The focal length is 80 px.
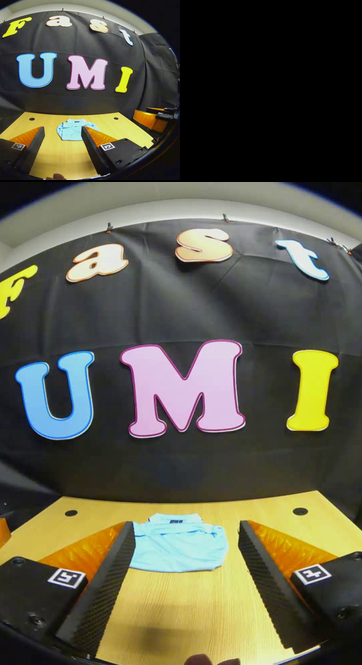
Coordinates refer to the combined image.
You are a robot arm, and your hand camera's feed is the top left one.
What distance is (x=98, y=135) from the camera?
111 mm

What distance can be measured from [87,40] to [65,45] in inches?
8.51

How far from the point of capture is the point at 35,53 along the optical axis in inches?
18.19

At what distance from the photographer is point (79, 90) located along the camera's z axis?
2.201 feet

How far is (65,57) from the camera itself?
570 mm

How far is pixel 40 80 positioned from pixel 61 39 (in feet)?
1.426

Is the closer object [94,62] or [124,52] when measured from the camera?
[94,62]

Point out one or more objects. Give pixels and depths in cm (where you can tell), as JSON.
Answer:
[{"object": "light blue polo shirt", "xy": [74, 130], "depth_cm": 51.7}, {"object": "light wooden bench", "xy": [58, 157]}]

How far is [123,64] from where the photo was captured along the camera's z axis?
0.783 m

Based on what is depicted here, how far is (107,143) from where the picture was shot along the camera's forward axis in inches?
3.33

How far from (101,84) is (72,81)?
0.879ft

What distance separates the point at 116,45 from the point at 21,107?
124.0 cm

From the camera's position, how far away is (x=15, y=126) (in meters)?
0.342

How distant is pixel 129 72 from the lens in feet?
2.732

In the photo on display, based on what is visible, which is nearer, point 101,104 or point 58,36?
point 58,36

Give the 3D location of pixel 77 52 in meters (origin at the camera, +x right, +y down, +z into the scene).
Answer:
(-0.082, -0.352, 0.597)

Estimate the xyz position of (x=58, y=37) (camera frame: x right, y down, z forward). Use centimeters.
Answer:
(-21.9, -52.1, 51.1)
